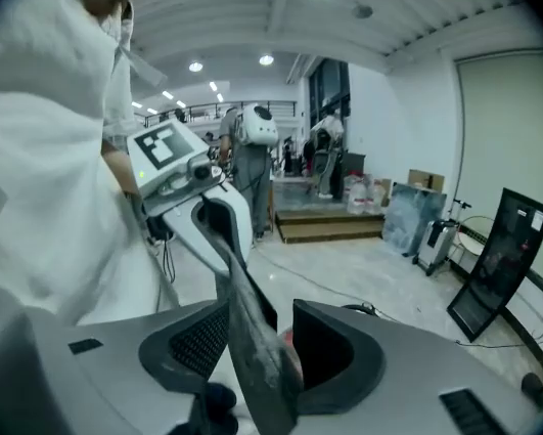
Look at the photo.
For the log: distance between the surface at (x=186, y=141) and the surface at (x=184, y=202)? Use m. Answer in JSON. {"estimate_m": 0.07}
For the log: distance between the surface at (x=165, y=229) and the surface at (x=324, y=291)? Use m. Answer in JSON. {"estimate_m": 1.32}
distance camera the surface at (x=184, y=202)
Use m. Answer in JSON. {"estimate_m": 0.16}
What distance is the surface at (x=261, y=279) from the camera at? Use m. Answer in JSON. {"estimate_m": 1.32}
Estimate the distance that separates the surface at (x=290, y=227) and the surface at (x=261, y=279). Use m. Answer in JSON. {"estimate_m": 0.95}
